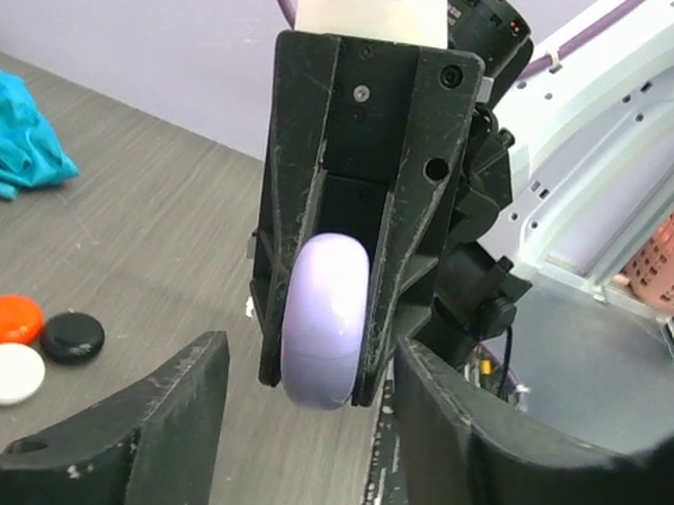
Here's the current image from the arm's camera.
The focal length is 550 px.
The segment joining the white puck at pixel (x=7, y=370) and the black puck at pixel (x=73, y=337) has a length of 5.4cm.
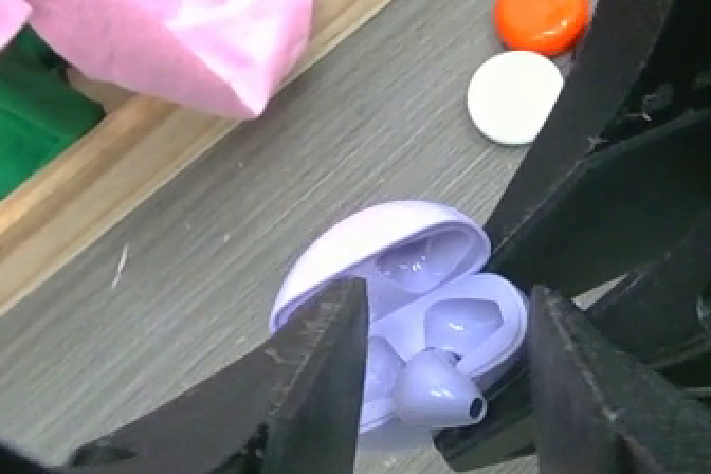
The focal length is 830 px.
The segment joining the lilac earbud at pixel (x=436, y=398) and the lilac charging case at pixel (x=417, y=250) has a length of 3.2cm.
